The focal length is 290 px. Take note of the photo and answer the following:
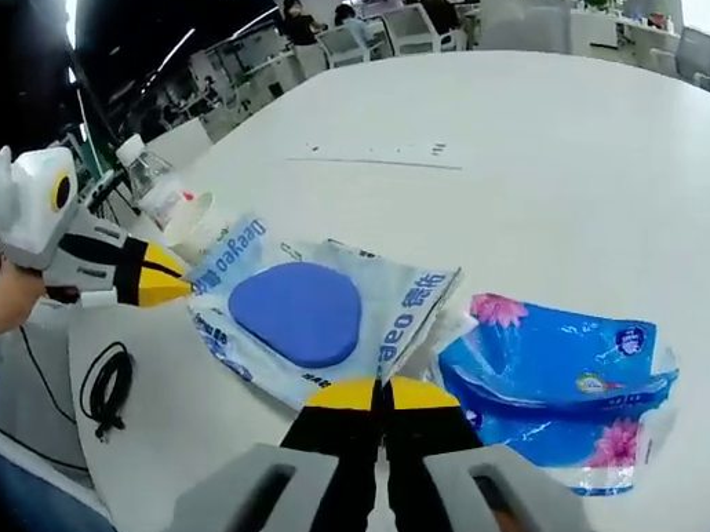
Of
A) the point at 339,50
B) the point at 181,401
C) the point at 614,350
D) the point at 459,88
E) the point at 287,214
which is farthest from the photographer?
the point at 339,50

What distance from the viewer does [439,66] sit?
21.60 inches

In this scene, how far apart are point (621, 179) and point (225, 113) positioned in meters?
5.214

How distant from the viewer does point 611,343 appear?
4.36 inches

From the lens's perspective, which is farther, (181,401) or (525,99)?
(525,99)

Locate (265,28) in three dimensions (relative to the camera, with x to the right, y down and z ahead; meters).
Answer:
(-1.740, -4.252, 3.771)

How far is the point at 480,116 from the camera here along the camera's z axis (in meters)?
0.331

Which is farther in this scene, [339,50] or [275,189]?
[339,50]

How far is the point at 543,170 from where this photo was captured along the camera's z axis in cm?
22.9

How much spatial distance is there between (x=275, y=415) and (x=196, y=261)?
0.149 metres

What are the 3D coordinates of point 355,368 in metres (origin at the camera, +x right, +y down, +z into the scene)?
(-0.001, 0.054, 0.146)

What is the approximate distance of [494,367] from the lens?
0.125 meters

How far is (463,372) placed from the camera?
0.126 metres

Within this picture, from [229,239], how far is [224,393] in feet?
0.429

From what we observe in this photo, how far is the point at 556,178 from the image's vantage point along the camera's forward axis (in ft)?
0.711

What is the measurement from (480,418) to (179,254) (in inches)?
10.20

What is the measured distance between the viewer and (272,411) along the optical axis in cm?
18.0

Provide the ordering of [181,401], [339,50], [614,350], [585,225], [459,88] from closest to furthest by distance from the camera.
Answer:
[614,350] < [585,225] < [181,401] < [459,88] < [339,50]

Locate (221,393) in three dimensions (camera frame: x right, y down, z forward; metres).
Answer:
(-0.109, 0.104, 0.202)

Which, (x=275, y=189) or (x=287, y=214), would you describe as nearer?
(x=287, y=214)

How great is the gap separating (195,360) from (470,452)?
0.835ft

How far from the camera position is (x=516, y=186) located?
0.754ft

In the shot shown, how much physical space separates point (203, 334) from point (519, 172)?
12.19 inches
